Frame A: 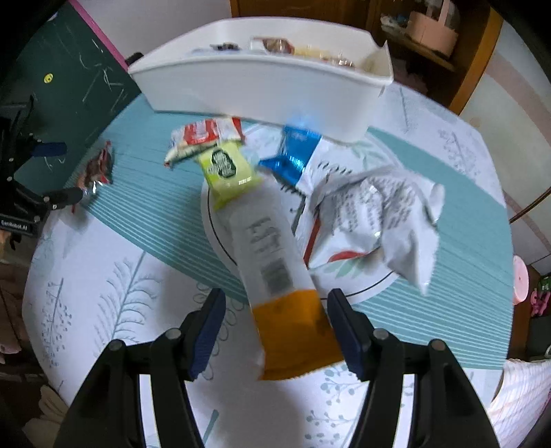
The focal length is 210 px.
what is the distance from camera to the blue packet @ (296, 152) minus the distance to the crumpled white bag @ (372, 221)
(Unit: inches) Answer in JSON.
{"value_in": 2.1}
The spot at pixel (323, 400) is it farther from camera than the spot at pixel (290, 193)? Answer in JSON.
{"value": false}
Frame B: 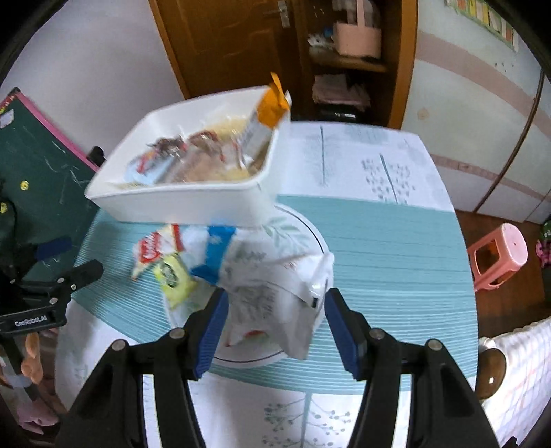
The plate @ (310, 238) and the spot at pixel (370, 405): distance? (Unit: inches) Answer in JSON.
{"value_in": 8.1}
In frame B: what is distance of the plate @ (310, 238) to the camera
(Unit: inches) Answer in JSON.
{"value_in": 9.4}
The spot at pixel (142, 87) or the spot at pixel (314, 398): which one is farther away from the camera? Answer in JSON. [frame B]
{"value": "spot at pixel (142, 87)"}
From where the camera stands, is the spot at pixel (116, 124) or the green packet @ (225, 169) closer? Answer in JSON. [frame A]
{"value": "green packet @ (225, 169)"}
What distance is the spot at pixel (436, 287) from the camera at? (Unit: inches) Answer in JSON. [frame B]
{"value_in": 7.3}
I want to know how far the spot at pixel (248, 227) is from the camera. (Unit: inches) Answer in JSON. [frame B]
{"value_in": 10.1}
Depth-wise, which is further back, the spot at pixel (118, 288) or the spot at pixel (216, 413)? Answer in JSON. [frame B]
{"value": "spot at pixel (118, 288)"}
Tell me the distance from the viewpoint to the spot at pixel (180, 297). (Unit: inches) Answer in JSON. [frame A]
{"value_in": 5.7}
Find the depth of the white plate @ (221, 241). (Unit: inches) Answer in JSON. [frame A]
{"value_in": 6.3}
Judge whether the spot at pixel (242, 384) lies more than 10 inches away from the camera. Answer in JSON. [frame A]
{"value": false}
